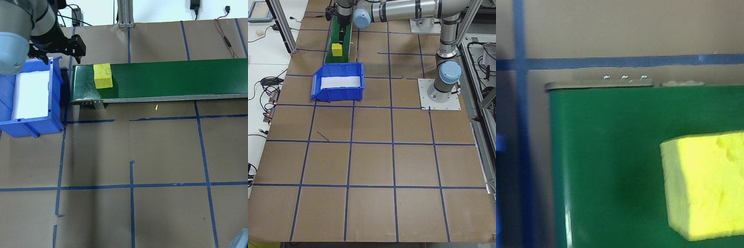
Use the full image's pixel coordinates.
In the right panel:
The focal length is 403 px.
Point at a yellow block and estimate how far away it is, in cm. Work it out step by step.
Location: (721, 184)
Edges: (714, 134), (725, 235)
Size in the image = sqrt((725 - 714)^2 + (235 - 134)^2) = 102 px
True size: about 6.5 cm
Depth = focal length * true size / size in the image = 403 * 6.5 / 102 = 25.7 cm
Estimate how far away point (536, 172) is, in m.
0.361
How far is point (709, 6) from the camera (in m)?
0.369
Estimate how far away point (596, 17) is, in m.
0.363
